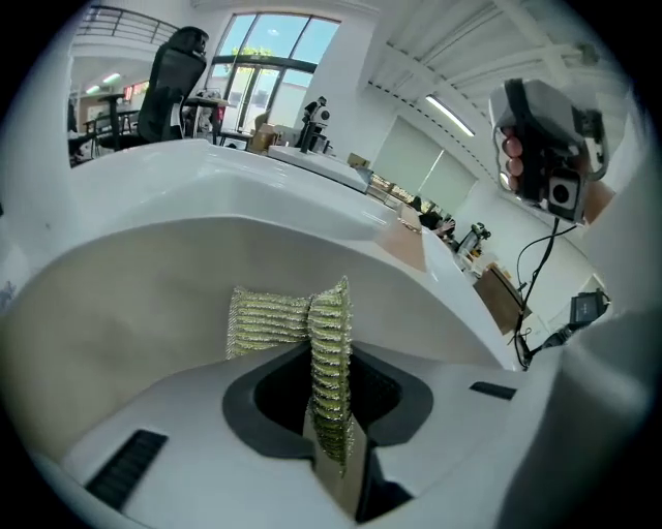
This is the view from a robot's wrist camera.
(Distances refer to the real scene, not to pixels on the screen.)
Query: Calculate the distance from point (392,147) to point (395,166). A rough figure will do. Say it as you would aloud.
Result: Five hundred thirty-three millimetres.
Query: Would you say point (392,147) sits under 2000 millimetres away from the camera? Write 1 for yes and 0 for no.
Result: 0
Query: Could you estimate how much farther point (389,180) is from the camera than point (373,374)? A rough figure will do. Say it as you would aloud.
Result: Three thousand seven hundred ninety-seven millimetres.
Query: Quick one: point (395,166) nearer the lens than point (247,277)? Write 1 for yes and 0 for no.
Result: 0
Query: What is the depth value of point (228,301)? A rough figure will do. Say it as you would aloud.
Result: One hundred four millimetres.
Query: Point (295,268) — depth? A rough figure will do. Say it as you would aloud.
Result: Ninety-three millimetres.
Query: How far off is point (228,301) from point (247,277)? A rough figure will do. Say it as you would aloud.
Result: Twenty-five millimetres.
